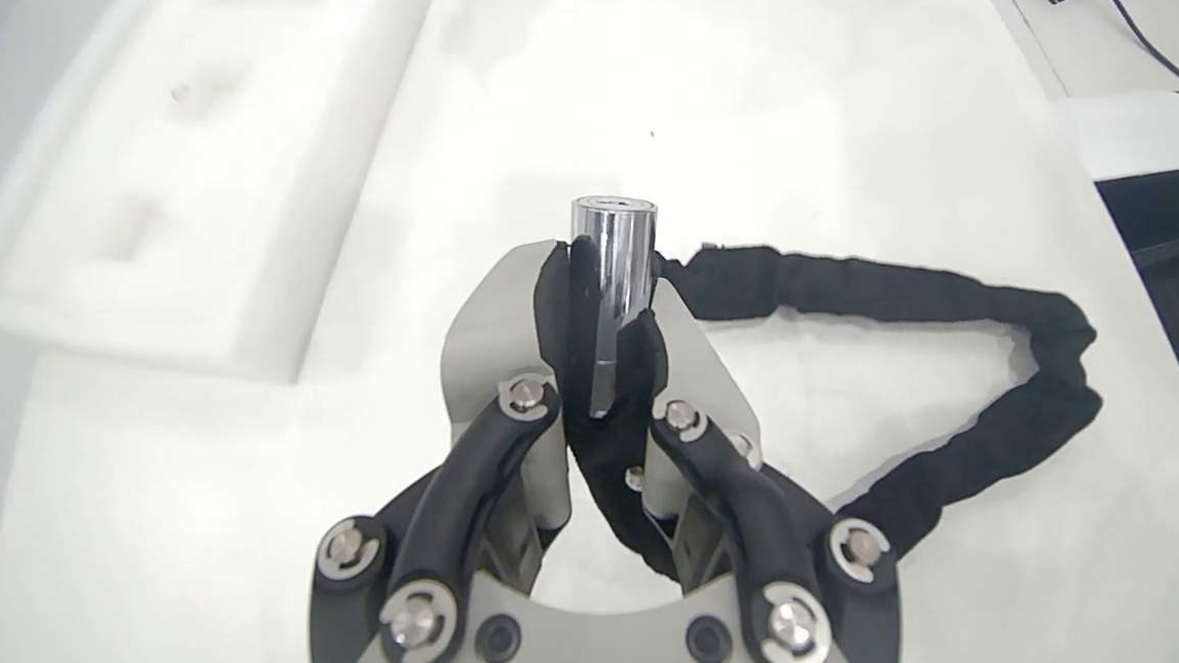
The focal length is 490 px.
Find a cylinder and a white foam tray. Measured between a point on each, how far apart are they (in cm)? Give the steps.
Cylinder: at (614, 267), depth: about 11.1 cm
White foam tray: at (171, 215), depth: about 24.4 cm
Difference across the image: about 23.2 cm
Depth difference = 24.4 - 11.1 = 13.3 cm
Straight-line distance = sqrt(difference across the image^2 + depth difference^2) = sqrt(23.2^2 + 13.3^2) = 26.7 cm
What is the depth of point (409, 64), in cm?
31.5
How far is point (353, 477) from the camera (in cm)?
22.1
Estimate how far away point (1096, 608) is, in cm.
17.9
